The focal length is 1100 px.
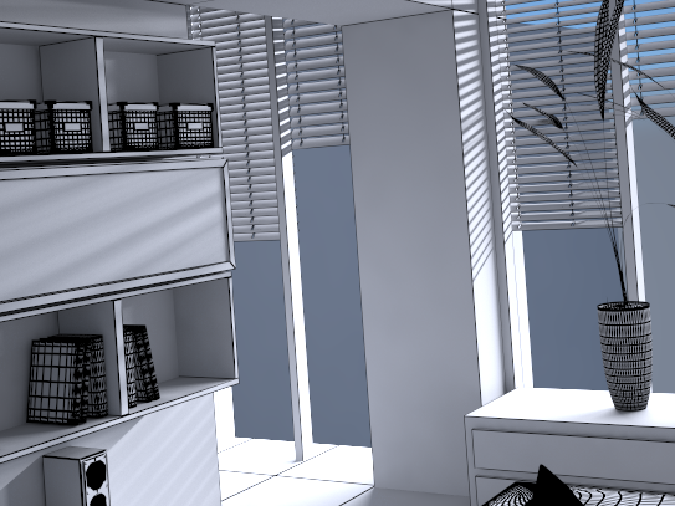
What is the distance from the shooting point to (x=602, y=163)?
499 cm

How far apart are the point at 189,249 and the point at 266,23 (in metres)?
2.32

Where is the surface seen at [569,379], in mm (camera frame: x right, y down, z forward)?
(3451, 1874, 16300)

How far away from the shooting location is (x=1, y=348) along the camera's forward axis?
3.53 meters

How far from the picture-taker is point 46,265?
3307mm

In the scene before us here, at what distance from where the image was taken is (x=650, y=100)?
4.81 m

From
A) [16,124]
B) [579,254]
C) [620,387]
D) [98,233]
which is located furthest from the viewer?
[579,254]

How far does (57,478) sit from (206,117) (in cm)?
131

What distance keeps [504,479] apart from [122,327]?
186 centimetres

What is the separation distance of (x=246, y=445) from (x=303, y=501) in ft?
4.00

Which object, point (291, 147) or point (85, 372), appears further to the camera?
point (291, 147)

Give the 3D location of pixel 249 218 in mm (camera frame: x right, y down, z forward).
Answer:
(-490, -198, 6172)

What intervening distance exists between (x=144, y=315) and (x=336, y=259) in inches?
339

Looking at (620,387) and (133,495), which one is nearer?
(133,495)

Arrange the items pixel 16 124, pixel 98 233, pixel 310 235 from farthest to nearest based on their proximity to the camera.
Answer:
1. pixel 310 235
2. pixel 98 233
3. pixel 16 124

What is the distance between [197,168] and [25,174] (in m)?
0.75

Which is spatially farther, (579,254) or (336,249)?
(579,254)

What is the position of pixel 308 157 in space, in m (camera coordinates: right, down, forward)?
(-0.32, -1.08, 12.32)

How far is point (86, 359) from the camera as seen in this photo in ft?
11.6

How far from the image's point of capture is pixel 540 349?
51.6ft

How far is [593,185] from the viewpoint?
5.00 metres

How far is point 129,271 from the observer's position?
11.8ft

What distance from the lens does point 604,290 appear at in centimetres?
1708
